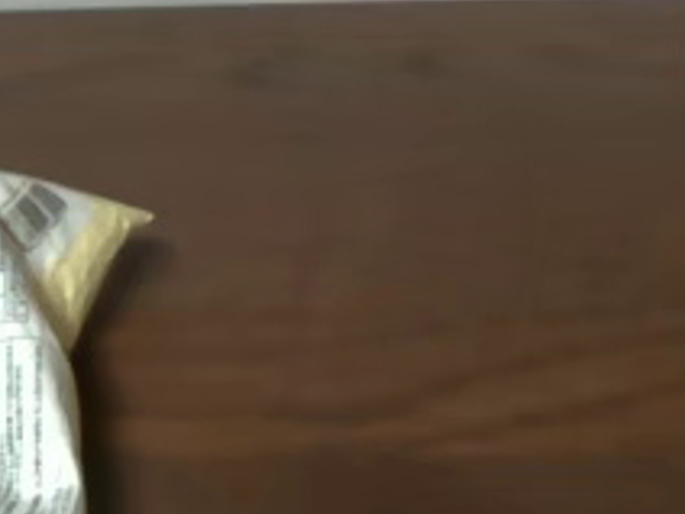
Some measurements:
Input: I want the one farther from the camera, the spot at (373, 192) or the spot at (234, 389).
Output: the spot at (373, 192)
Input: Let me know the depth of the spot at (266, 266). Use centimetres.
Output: 39.7 centimeters
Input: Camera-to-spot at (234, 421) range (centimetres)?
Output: 33.2 centimeters
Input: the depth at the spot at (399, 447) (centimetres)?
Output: 32.6 centimeters
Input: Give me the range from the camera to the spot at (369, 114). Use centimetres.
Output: 49.2 centimeters
